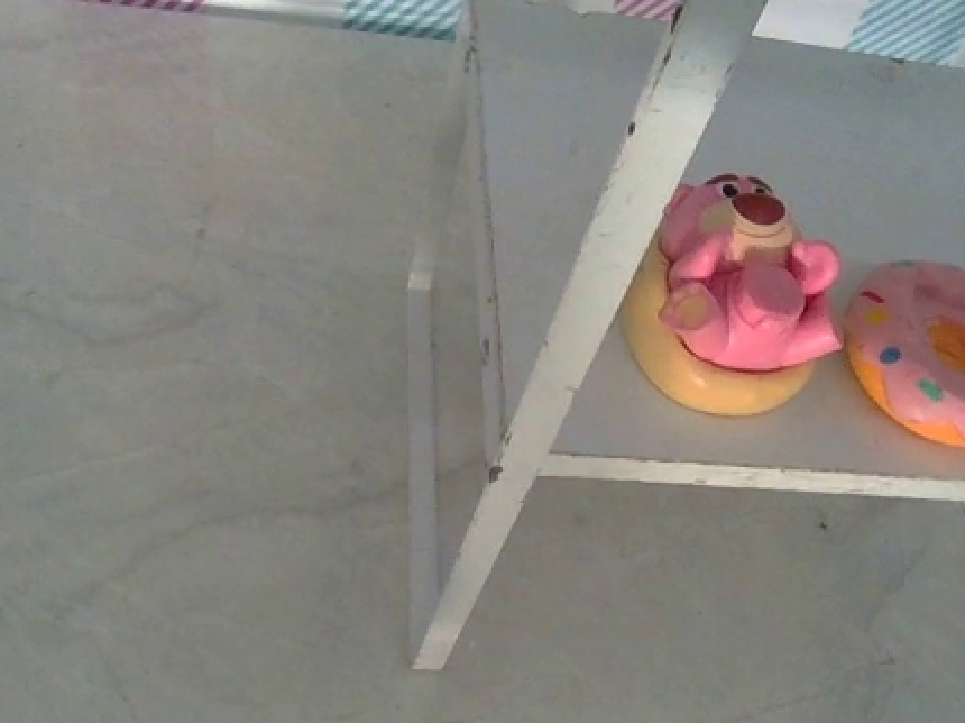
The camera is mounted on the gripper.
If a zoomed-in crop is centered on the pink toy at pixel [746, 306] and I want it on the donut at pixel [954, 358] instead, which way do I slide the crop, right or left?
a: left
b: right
b

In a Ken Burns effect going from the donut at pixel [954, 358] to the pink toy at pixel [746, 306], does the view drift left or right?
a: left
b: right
a

